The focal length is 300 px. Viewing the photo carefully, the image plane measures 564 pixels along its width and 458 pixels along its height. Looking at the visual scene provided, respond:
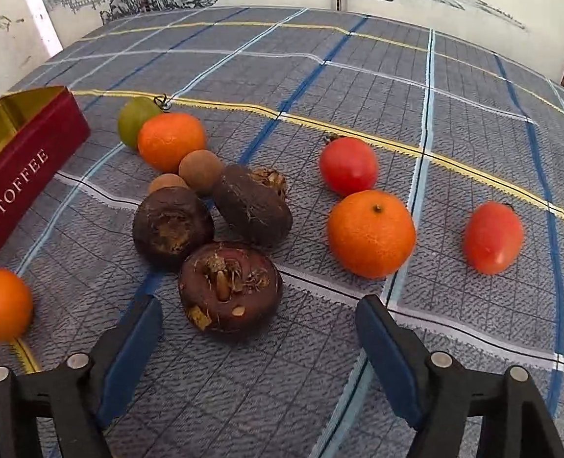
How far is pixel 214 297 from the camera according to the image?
107 millimetres

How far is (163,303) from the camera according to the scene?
0.127 metres

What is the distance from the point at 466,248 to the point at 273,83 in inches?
7.77

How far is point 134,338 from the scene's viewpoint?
0.271ft

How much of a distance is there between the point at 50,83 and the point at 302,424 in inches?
20.86

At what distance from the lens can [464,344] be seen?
0.358ft

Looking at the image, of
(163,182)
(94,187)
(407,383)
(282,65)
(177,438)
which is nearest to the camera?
(407,383)

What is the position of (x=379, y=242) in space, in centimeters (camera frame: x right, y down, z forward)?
(3.8, 0.6, 11.5)

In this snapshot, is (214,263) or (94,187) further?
(94,187)

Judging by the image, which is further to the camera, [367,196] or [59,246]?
[59,246]

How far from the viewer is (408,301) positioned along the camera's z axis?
0.406 feet

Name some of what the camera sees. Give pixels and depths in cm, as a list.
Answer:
- checked tablecloth (456, 106): 21.4 cm
- green fruit (133, 120): 17.4 cm
- dark brown fruit (230, 285): 10.8 cm

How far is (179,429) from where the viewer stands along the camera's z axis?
0.311 feet

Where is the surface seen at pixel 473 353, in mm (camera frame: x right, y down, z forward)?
(86, 56, 106)

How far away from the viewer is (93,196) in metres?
0.170

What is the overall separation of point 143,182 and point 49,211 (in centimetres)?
7.9

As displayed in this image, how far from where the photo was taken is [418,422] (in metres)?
0.059

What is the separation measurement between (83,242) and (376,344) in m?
0.160
